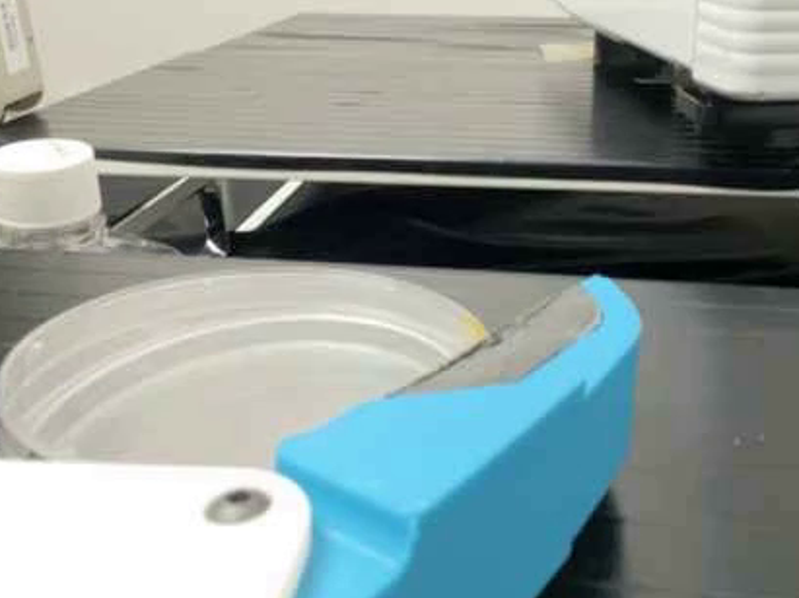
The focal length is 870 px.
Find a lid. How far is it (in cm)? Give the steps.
Pixel: (41, 179)
Edges: (39, 141), (48, 228)
Span in pixels = sqrt((48 - 39)^2 + (228 - 141)^2) = 87 px
Real span ≈ 4.0 cm
Depth = focal length * real span / span in pixels = 870 * 4.0 / 87 = 40.0 cm
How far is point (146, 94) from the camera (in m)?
0.527
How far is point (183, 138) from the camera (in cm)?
42.6
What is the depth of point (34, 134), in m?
0.432
